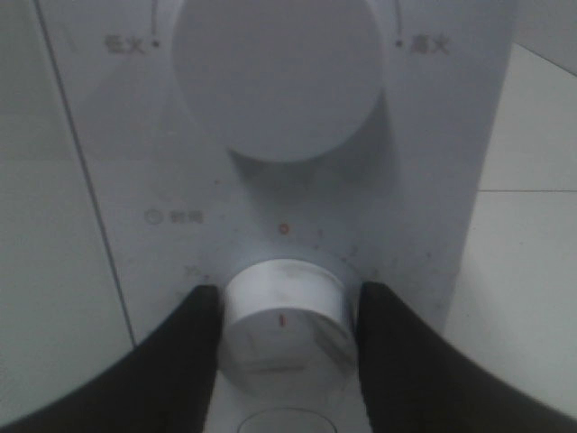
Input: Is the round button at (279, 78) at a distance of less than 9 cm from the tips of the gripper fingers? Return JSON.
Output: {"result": true}
